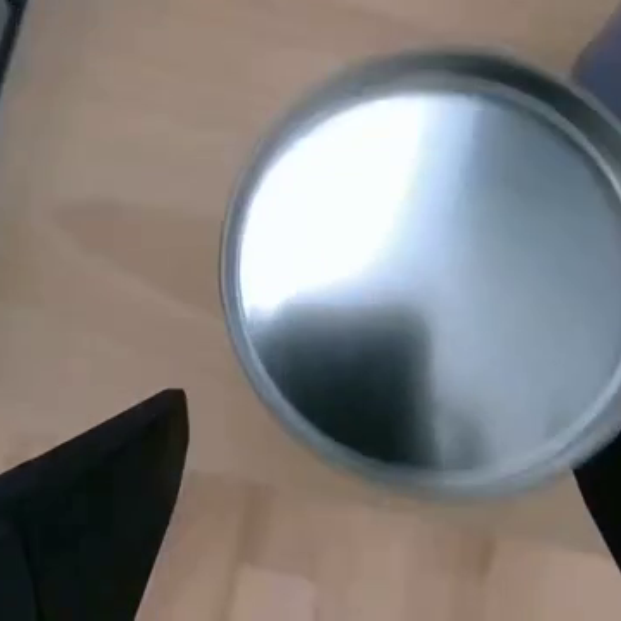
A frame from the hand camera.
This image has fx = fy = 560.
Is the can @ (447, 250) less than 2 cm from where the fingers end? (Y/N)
N
